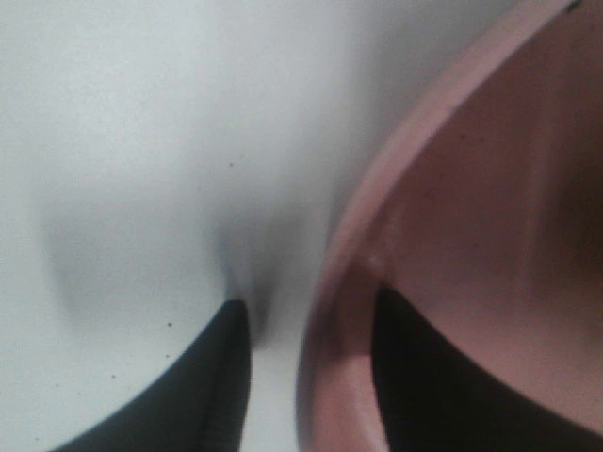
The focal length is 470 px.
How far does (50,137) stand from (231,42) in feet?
0.148

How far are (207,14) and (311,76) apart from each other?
0.98 inches

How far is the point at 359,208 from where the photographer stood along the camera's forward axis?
0.364 feet

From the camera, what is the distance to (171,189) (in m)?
0.112

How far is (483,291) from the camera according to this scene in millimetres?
115

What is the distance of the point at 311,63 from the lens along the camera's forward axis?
103 mm

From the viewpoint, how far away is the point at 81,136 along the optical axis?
0.105 meters

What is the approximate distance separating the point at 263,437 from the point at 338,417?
2.9 cm

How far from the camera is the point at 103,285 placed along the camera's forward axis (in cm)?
12.0

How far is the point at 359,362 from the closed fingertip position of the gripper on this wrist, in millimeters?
16

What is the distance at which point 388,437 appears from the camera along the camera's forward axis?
10.6cm

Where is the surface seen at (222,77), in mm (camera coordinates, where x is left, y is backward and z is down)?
(17, -103, -29)

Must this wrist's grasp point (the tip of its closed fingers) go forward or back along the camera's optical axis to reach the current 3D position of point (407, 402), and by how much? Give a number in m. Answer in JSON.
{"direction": "back", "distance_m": 0.031}

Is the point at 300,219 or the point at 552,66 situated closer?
the point at 552,66

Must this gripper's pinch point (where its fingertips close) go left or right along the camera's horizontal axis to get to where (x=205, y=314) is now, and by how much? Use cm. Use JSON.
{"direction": "left", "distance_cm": 2.6}

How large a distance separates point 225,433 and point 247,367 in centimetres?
2.4

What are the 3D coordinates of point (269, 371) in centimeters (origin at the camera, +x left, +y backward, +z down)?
(0.9, -13.4, 4.6)

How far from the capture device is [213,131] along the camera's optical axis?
107mm

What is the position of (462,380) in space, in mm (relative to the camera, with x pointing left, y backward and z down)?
(-27, -79, 29)

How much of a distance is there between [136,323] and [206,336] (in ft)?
0.123

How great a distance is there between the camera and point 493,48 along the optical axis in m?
0.099

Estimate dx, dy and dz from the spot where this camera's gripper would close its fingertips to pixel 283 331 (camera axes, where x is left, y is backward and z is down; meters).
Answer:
(0.005, -0.009, 0.002)

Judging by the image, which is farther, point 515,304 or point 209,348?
point 515,304

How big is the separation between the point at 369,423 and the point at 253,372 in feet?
0.113

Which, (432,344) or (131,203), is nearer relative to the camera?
(432,344)
